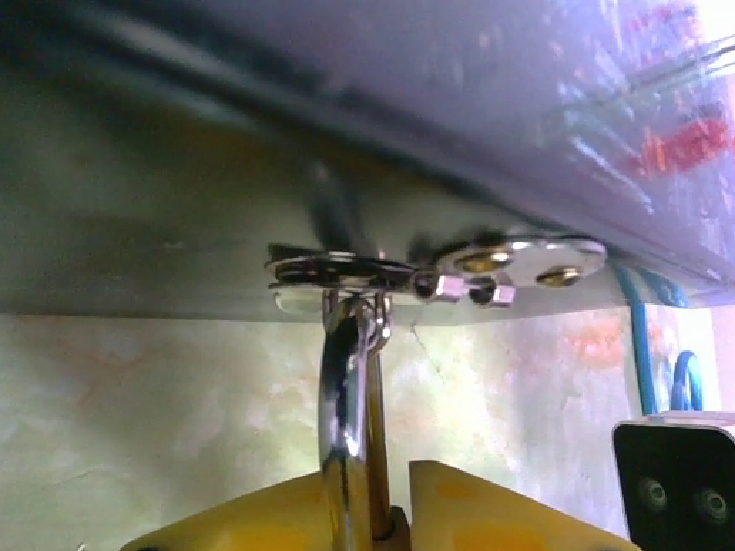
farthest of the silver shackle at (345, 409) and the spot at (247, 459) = The spot at (247, 459)
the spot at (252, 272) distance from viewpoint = 7.7 cm
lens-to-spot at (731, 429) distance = 14.4 cm
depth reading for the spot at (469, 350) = 20.0 cm
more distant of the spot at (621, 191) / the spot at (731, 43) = The spot at (731, 43)
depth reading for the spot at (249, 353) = 12.5 cm
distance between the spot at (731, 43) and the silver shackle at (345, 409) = 86.4 cm
